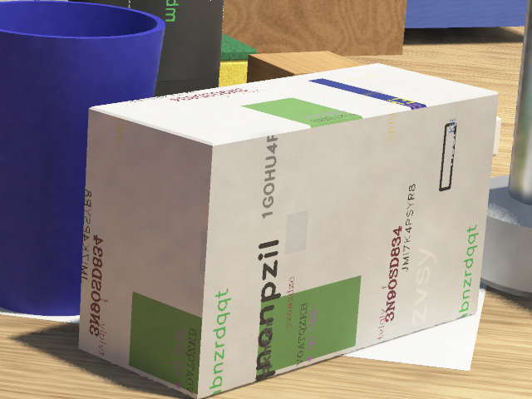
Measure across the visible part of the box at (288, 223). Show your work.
Real size: about 11.2 cm
Edges: (267, 80), (310, 364)
Size in the image = sqrt((310 - 267)^2 + (364 - 80)^2) = 287 px
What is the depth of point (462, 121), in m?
0.735
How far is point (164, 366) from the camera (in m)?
0.670
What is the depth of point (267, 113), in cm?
68.5
